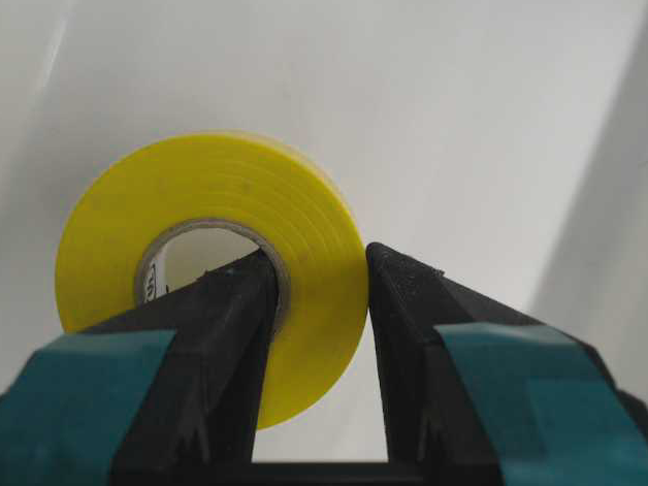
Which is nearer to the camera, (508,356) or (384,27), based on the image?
(508,356)

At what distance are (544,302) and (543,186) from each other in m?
0.036

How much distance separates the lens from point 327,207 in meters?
0.132

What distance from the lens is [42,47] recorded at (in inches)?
7.56

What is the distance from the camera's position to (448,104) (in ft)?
0.652

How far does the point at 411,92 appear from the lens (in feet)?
0.651

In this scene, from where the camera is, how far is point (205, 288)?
0.386ft

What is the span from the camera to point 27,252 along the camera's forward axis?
7.90 inches

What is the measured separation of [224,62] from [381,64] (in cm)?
4.7

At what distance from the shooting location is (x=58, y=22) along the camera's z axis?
0.630 ft

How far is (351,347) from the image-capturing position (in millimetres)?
142

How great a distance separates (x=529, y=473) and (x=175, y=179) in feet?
0.284

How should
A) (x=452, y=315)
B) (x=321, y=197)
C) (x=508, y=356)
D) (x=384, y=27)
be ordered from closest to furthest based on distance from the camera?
1. (x=508, y=356)
2. (x=452, y=315)
3. (x=321, y=197)
4. (x=384, y=27)

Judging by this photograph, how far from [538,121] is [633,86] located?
3.0 cm

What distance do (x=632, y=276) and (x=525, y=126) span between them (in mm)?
54

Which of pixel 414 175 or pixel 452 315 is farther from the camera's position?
pixel 414 175

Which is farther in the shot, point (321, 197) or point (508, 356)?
point (321, 197)

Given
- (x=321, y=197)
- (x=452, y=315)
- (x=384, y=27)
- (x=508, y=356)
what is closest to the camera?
(x=508, y=356)

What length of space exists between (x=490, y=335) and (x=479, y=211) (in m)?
0.117

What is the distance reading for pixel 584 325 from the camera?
0.659 feet

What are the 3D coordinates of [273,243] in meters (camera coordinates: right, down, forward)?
(-0.010, 0.000, 0.133)

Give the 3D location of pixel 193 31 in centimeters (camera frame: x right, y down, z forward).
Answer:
(-3.9, -6.3, 19.6)

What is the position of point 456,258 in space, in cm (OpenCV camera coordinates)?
(4.1, 0.5, 20.3)
